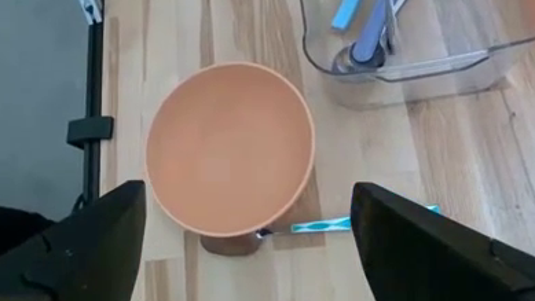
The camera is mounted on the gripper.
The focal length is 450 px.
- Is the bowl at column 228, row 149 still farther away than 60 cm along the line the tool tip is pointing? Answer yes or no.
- no
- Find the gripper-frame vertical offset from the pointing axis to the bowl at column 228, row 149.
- 12.0 cm down
